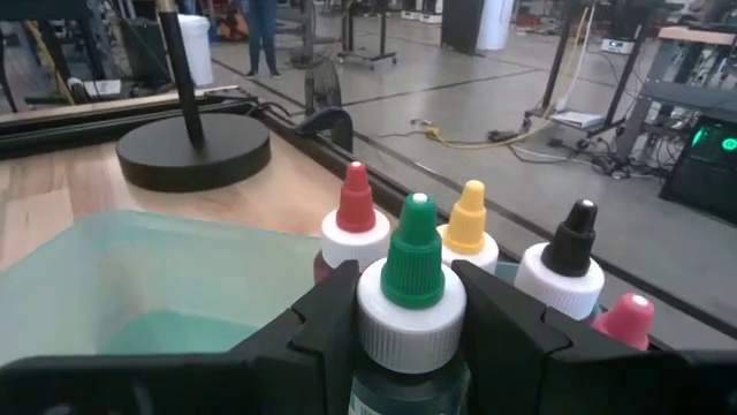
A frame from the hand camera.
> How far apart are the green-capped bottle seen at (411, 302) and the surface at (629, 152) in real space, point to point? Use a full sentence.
The Euclidean distance from the green-capped bottle seen at (411, 302) to the surface at (629, 152) measures 286.0 centimetres.
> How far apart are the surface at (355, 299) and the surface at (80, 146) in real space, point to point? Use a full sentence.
The Euclidean distance from the surface at (355, 299) to the surface at (80, 146) measures 48.6 centimetres.
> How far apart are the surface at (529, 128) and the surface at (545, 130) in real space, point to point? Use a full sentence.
The Euclidean distance from the surface at (529, 128) to the surface at (545, 130) measures 14.3 centimetres.
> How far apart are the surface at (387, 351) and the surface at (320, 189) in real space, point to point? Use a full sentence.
The Euclidean distance from the surface at (387, 351) to the surface at (320, 189) measures 29.1 centimetres.
